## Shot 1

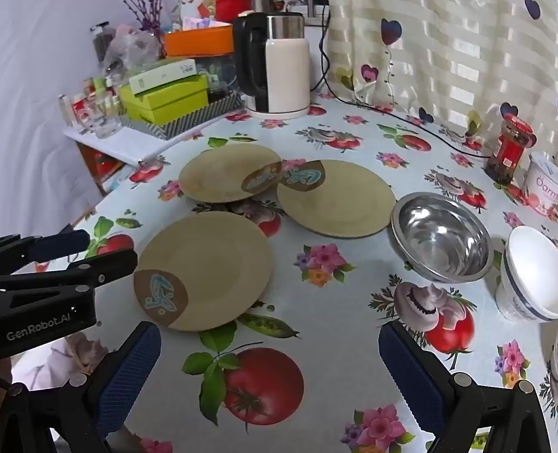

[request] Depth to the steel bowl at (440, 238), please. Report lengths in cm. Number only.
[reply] 27.8
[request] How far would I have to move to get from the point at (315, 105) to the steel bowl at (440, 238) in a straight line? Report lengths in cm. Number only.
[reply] 45.0
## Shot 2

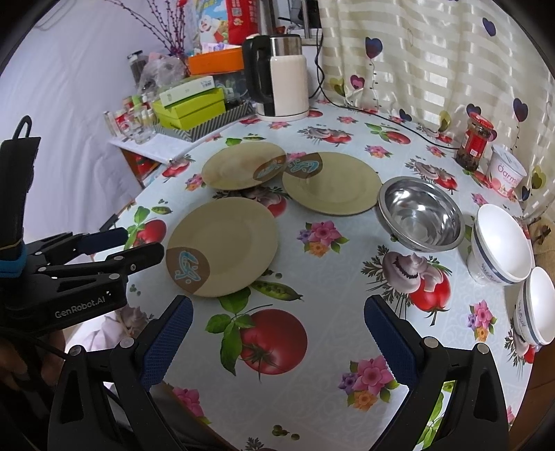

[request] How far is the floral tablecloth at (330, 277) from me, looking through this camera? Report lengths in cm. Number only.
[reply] 22.4
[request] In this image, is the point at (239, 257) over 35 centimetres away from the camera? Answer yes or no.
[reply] No
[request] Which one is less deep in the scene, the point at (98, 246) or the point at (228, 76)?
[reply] point at (98, 246)
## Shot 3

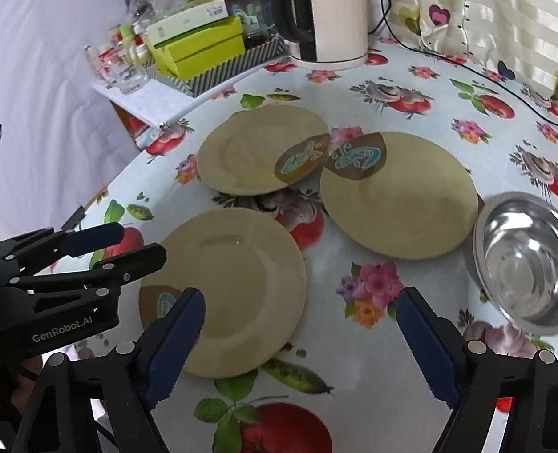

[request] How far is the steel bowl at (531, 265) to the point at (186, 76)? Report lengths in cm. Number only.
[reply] 57.3
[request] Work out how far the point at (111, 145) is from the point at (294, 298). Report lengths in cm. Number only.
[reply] 110.7
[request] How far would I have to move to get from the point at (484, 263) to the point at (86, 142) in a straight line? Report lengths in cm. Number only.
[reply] 121.3
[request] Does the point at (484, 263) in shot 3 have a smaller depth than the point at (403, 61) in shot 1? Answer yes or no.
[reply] Yes
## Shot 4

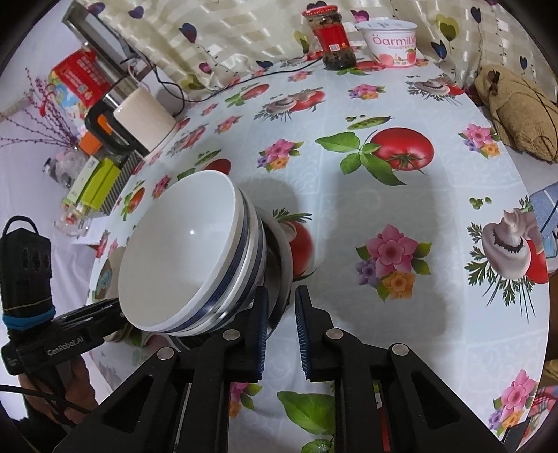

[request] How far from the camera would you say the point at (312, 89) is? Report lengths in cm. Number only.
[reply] 29.5
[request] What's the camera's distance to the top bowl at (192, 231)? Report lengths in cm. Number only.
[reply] 16.0
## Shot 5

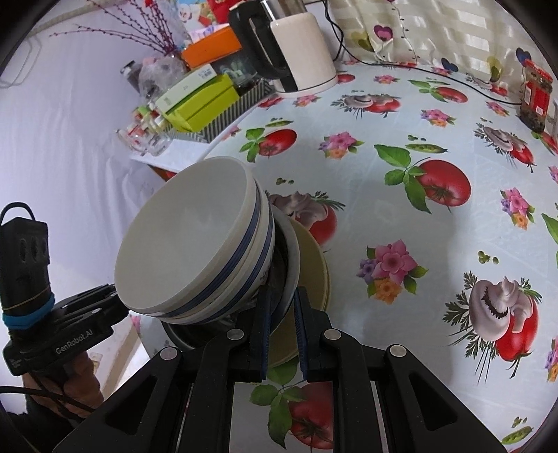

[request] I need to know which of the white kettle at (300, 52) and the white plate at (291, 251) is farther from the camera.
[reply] white kettle
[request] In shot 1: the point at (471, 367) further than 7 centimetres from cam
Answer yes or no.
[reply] Yes
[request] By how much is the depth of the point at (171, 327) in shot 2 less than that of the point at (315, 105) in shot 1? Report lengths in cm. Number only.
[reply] 51.0
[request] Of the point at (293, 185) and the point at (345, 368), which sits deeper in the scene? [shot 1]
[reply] point at (293, 185)
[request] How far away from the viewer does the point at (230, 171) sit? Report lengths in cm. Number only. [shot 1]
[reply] 37.7
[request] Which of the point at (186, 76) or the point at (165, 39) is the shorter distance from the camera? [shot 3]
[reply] point at (165, 39)
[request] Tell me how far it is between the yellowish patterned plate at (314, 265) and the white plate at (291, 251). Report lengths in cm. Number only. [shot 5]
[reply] 4.4
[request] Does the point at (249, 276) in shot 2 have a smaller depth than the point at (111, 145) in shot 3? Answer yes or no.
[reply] Yes
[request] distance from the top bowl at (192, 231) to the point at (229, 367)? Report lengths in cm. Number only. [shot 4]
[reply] 12.0
